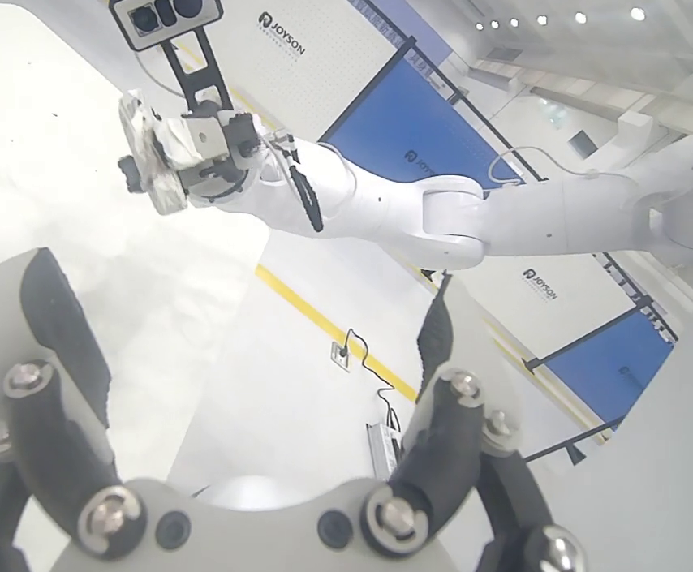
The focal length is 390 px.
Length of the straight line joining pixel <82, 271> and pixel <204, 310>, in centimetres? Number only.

16

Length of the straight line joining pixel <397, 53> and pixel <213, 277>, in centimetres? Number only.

279

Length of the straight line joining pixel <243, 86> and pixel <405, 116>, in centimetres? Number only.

126

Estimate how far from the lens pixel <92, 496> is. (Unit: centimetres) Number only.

6

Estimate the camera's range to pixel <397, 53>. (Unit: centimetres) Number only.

273

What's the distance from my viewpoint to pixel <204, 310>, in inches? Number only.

19

